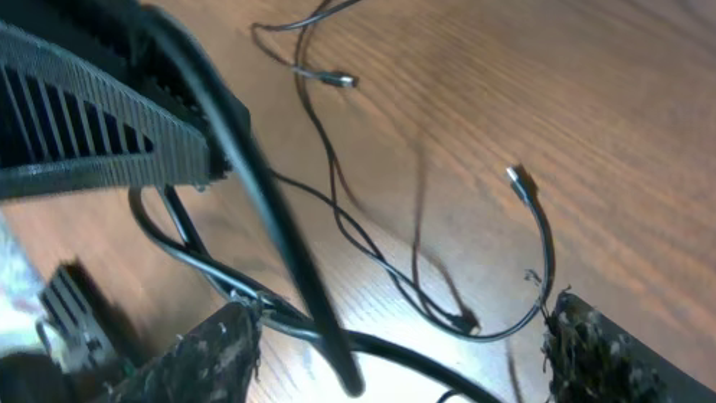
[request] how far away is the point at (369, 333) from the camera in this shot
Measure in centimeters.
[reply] 45.7 cm.
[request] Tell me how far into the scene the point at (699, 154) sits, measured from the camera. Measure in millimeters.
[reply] 348 mm.
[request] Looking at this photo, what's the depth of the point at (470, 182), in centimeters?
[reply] 43.3 cm.
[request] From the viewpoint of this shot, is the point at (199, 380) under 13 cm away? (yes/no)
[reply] Yes.
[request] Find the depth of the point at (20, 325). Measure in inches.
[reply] 44.6 in.
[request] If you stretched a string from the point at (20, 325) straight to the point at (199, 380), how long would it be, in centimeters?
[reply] 131.3 cm.
